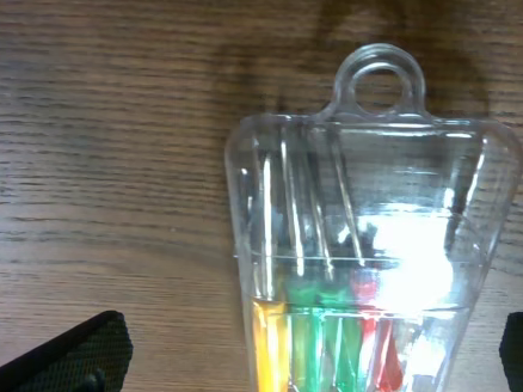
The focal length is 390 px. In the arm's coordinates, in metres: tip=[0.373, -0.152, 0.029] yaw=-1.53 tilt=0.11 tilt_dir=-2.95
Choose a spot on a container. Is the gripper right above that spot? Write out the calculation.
Container: pixel (370, 191)
Going straight down, the gripper lands at: (311, 256)
Gap right in the picture: about 0.017 m
Gap up in the picture: about 0.019 m
Picture right, in the arm's axes = (cos(yaw), sin(yaw)) = (cos(-1.53), sin(-1.53)) = (0.041, -0.999)
Picture up, in the arm's axes = (-sin(yaw), cos(yaw)) = (0.999, 0.041)
Move = gap right * picture right + gap up * picture up = 0.017 * (0.041, -0.999) + 0.019 * (0.999, 0.041) = (0.020, -0.016) m
Goal = tip + move = (0.373, -0.152) + (0.020, -0.016) = (0.393, -0.168) m
Distance to move = sqrt(0.020^2 + (-0.016)^2) = 0.026 m
Lined up (within 0.02 m)? 0.026 >= 0.02, so no
